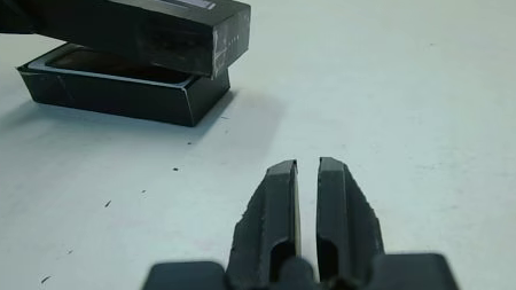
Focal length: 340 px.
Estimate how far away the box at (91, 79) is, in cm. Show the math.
Real size ≈ 11.2 cm
Opposite edges: (19, 68), (219, 99)
Size in the image = √((219 − 19)² + (99 − 68)²) = 202 px
Distance = focal length × real size / size in the image = 340 × 11.2 / 202 = 18.9 cm
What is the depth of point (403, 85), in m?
0.228
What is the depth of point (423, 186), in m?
0.156
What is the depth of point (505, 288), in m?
0.119
